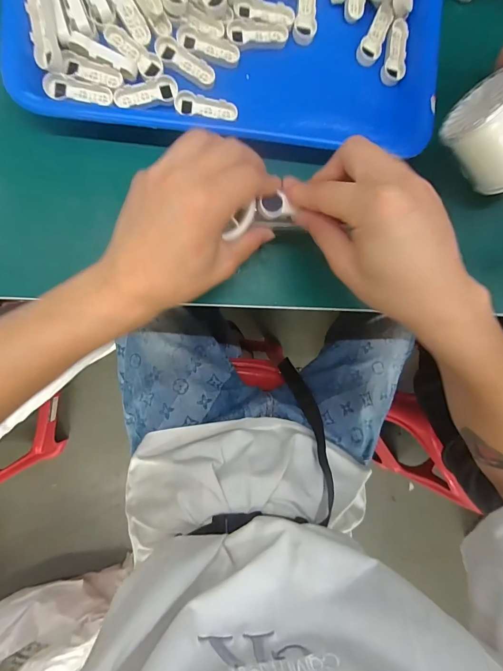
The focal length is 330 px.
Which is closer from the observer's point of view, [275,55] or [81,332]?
[81,332]

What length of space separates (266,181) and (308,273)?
9.6cm

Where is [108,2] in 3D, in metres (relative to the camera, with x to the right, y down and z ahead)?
(-0.108, -0.252, 0.252)

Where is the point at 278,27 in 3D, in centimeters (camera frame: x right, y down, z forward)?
(2.2, -25.5, 27.6)

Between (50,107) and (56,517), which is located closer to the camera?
(50,107)

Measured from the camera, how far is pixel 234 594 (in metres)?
0.268

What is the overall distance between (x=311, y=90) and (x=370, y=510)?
1195 millimetres

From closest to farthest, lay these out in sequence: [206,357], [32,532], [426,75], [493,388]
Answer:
[493,388] → [426,75] → [206,357] → [32,532]

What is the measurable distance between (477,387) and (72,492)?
1133 mm

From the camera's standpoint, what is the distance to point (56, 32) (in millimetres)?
250

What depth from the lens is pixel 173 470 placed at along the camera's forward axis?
0.412 m

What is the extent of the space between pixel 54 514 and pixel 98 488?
0.133 meters

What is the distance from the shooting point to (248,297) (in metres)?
0.299

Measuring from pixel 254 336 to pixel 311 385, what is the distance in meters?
0.552

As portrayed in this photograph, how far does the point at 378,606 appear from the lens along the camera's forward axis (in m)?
0.252

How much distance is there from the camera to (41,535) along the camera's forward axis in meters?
1.020

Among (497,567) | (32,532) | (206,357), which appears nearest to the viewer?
(497,567)

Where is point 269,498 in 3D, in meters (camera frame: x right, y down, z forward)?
(0.021, 0.192, 0.395)

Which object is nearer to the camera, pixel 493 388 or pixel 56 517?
pixel 493 388

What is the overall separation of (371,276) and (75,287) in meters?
0.178

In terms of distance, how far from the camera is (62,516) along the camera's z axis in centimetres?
102.6

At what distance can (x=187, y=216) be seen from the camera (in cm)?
18.7

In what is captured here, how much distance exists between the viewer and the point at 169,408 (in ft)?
1.482
